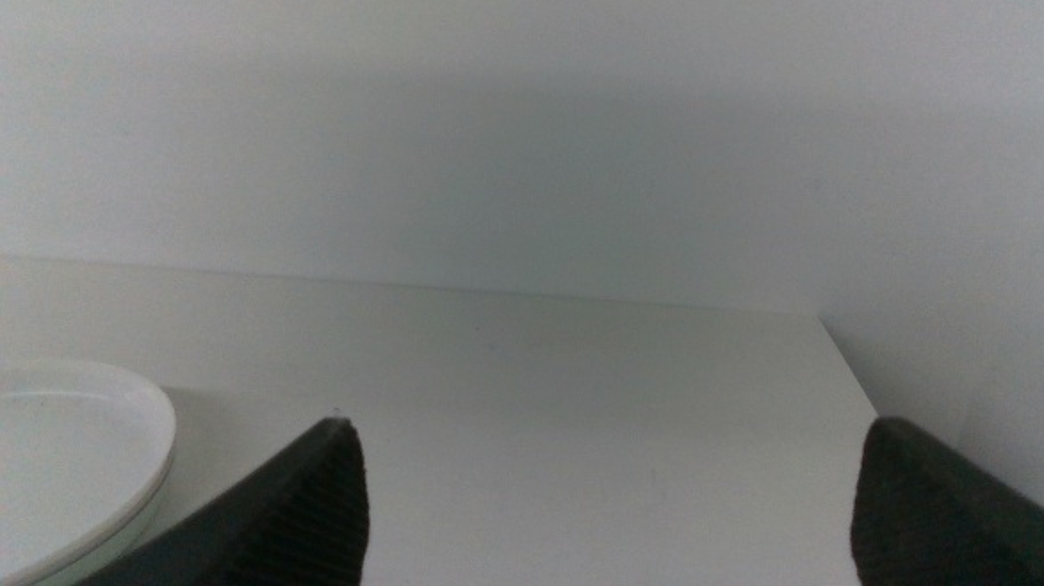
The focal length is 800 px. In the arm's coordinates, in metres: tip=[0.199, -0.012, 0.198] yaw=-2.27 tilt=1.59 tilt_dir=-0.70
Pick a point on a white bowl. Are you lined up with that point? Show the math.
White bowl: at (84, 414)
Where the gripper would land if lowered straight down: below the image
Error right in the image: about -0.268 m
Error up in the image: about 0.296 m
Image right, in the arm's axes = (cos(yaw), sin(yaw)) = (cos(-2.27), sin(-2.27)) = (-0.644, -0.765)
Image up, in the arm's axes = (-sin(yaw), cos(yaw)) = (0.765, -0.644)
Move = error right * image right + error up * image up = -0.268 * (-0.644, -0.765) + 0.296 * (0.765, -0.644) = (0.399, 0.014) m
New position = tip + move = (0.199, -0.012) + (0.399, 0.014) = (0.598, 0.002) m
Length of the move = sqrt(0.399^2 + 0.014^2) = 0.399 m
Lined up (within 0.02 m)? 0.399 >= 0.02, so no
